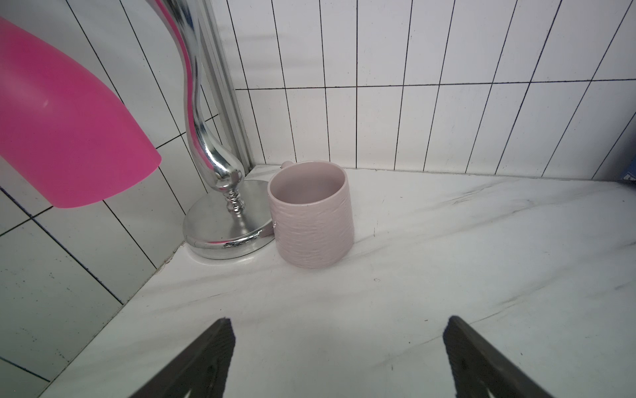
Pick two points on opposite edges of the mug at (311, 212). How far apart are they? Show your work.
True size ≈ 8.6 cm
Opposite edges: (272, 218), (351, 208)
Size in the image = √((351 - 272)² + (218 - 208)²) = 80 px
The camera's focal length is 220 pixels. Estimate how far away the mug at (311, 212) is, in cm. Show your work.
Distance from the camera = focal length · true size / size in the image = 220 · 8.6 / 80 = 23.6 cm
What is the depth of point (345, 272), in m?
0.247
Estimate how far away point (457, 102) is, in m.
0.375
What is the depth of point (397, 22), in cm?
33.2
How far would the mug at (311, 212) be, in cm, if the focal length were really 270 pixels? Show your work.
Distance from the camera = focal length · true size / size in the image = 270 · 8.6 / 80 = 29.0 cm
